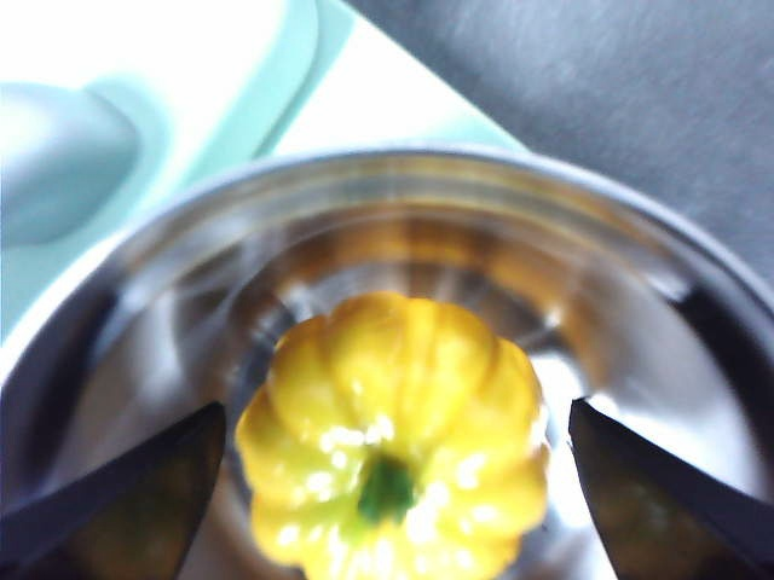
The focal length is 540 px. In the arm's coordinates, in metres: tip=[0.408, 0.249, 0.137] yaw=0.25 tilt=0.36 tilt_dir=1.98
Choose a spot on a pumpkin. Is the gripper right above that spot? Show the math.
Pumpkin: at (394, 441)
Where the gripper would land: (401, 419)
Error right in the image ≈ 0.000 m
Error up in the image ≈ -0.002 m
Image right, in the arm's axes = (cos(yaw), sin(yaw)) = (cos(0.25), sin(0.25)) = (0.969, 0.247)
Image up, in the arm's axes = (-sin(yaw), cos(yaw)) = (-0.247, 0.969)
Move = error right × image right + error up × image up = 0.000 × (0.969, 0.247) + (-0.002) × (-0.247, 0.969) = (0.000, -0.002) m
New position = tip + move = (0.408, 0.249) + (0.000, -0.002) = (0.408, 0.247) m
Length of the move = √(0.000² + (-0.002)²) = 0.002 m
Lined up (within 0.02 m)? 0.002 < 0.02, so yes
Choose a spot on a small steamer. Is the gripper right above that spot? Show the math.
Small steamer: at (399, 192)
Where the gripper would land: (401, 419)
Error right in the image ≈ 0.001 m
Error up in the image ≈ 0.046 m
Image right, in the arm's axes = (cos(yaw), sin(yaw)) = (cos(0.25), sin(0.25)) = (0.969, 0.247)
Image up, in the arm's axes = (-sin(yaw), cos(yaw)) = (-0.247, 0.969)
Move = error right × image right + error up × image up = 0.001 × (0.969, 0.247) + 0.046 × (-0.247, 0.969) = (-0.010, 0.045) m
New position = tip + move = (0.408, 0.249) + (-0.010, 0.045) = (0.398, 0.294) m
Length of the move = √((-0.010)² + 0.045²) = 0.046 m
Lined up (within 0.02 m)? 0.046 ≥ 0.02, so no
